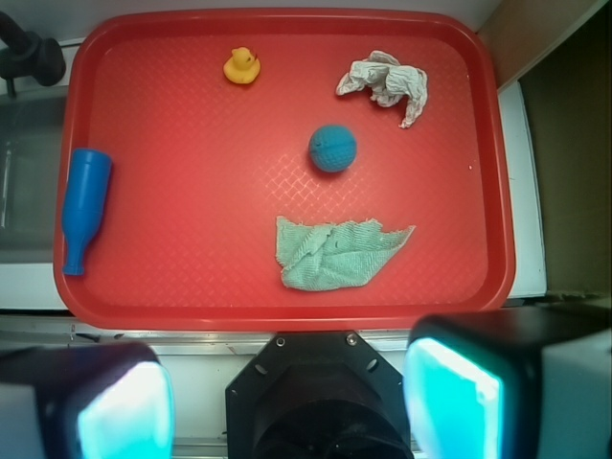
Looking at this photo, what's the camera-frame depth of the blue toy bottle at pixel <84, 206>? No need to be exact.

Roughly 26 centimetres.

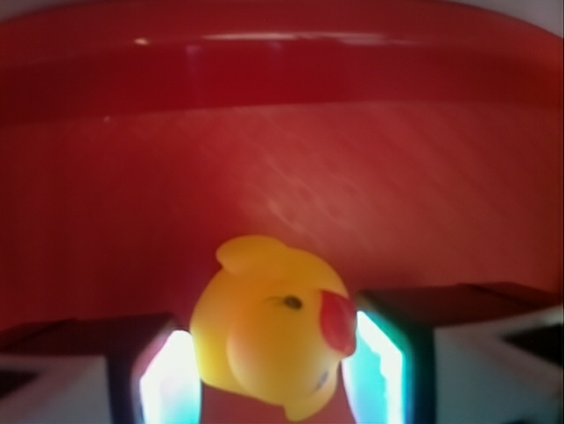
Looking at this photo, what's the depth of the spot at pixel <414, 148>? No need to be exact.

Roughly 10 centimetres.

